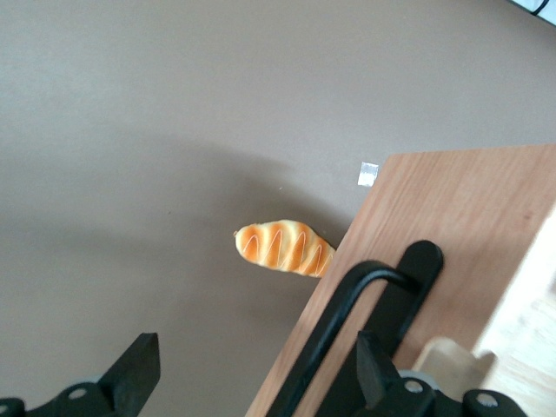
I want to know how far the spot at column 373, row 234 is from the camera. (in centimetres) Close to 24.4 centimetres.
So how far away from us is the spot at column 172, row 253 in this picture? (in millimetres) About 404 millimetres from the camera.
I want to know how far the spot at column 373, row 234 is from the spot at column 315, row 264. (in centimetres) 17.6 centimetres
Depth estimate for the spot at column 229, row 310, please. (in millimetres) It's 429 millimetres away.
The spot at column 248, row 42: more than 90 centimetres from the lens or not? no
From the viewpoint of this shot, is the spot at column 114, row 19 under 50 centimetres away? yes
